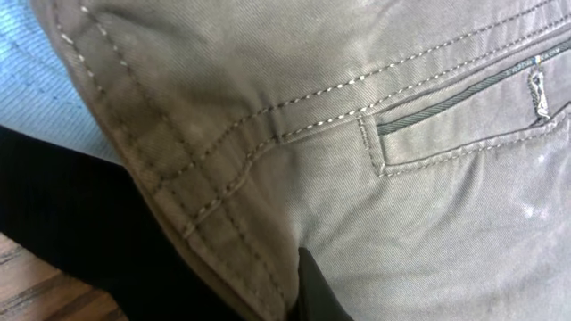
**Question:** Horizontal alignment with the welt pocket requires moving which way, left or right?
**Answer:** right

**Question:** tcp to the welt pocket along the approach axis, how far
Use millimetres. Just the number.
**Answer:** 39

